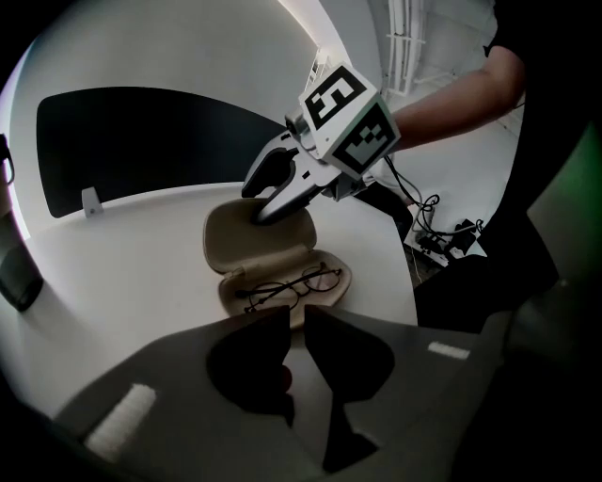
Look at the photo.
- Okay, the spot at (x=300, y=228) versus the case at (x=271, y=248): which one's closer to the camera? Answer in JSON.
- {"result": "case at (x=271, y=248)"}
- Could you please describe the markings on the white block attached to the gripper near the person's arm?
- Black-and-white square marker patterns
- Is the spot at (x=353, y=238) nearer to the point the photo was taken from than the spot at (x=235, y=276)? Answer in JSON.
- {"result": false}
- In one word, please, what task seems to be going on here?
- Packing
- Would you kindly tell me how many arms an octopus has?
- An octopus has eight arms.
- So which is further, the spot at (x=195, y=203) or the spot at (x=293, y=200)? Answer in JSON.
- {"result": "spot at (x=195, y=203)"}
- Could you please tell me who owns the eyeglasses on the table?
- I can't tell from the photo who owns the eyeglasses.
